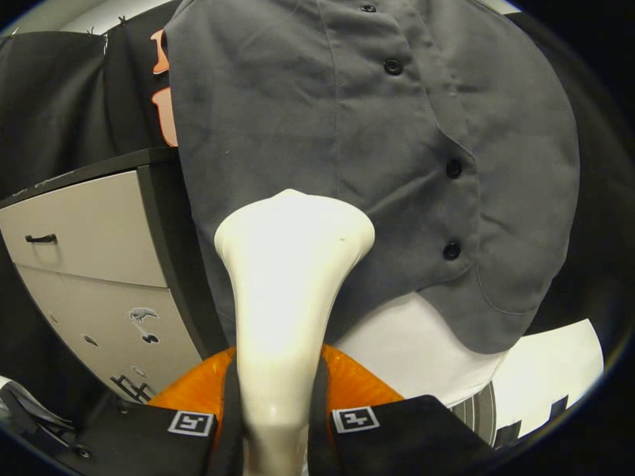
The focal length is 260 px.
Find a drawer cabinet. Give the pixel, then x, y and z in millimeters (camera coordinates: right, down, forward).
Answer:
(95,262), at (-310, 40, 264)

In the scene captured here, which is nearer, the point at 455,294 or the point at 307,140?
the point at 307,140

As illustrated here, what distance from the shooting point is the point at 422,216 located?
0.682ft

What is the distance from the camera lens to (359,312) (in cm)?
24.3

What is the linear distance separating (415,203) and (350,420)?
0.186m

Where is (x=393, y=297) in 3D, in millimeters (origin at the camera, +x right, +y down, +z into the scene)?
(75, 64, 237)

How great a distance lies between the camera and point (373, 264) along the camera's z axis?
0.225 meters

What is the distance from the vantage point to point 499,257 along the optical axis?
0.690 feet

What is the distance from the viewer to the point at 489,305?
0.740ft

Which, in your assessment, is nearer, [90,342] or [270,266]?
[270,266]

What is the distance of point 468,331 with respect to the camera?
23.6 centimetres

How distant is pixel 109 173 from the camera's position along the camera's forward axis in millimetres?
209

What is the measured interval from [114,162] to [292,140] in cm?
19.3

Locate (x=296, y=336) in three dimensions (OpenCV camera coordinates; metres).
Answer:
(-0.008, 0.051, 0.109)

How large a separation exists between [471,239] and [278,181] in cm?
18.5

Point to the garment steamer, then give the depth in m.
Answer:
(286, 294), 0.119 m

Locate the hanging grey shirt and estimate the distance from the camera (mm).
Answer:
[363, 143], 195 mm

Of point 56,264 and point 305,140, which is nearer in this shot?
point 305,140

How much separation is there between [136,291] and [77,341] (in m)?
0.488

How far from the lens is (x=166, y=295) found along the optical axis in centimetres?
28.3
